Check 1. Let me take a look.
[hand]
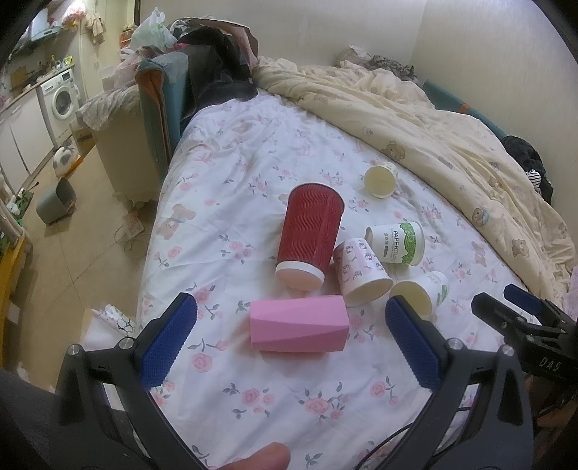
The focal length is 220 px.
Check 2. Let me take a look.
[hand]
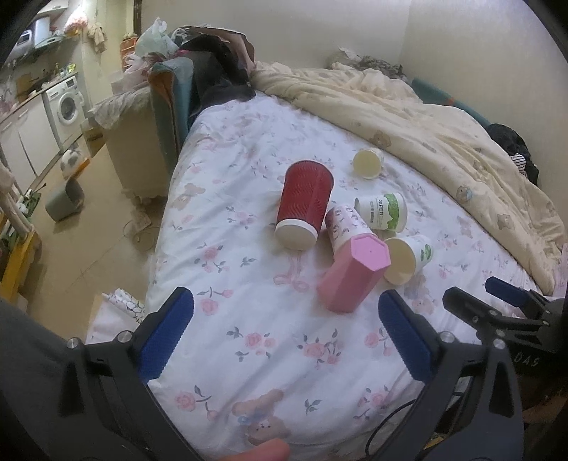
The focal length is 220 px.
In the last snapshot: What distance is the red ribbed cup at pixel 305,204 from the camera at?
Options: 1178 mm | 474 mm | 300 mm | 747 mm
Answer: 300 mm
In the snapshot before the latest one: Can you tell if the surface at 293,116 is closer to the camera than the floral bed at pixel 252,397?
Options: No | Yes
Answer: No
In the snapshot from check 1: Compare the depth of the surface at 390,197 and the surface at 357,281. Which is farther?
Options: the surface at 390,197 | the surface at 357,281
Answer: the surface at 390,197
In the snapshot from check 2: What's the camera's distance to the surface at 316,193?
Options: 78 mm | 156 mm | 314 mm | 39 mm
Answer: 314 mm
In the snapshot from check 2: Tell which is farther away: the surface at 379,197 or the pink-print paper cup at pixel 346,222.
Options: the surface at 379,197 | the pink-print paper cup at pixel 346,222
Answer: the surface at 379,197
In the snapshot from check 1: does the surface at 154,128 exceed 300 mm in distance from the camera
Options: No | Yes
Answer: Yes
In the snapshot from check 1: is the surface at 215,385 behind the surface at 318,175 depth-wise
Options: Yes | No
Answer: No
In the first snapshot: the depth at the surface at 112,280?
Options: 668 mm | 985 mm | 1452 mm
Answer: 668 mm
